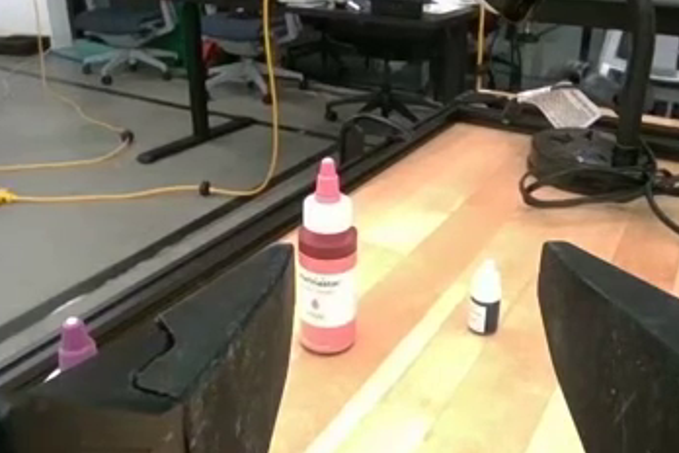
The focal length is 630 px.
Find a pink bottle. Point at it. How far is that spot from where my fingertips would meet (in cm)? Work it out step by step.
Where the fingertips would meet: pixel (425, 273), depth ≈ 11.0 cm
Pink bottle: pixel (328, 233), depth ≈ 35.5 cm
Forward = object depth - fingertip depth = 35.5 - 11.0 = 24.5 cm
Right of the fingertips ≈ -3.1 cm
Down from the fingertips ≈ 2.0 cm
Total distance = √(forward² + right² + down²) = √(24.5² + (-3.1)² + 2.0²) = 24.8 cm
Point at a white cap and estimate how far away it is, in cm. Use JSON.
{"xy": [484, 289], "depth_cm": 39.6}
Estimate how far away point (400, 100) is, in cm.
353.0
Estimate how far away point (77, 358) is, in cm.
31.0
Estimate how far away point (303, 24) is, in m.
2.750
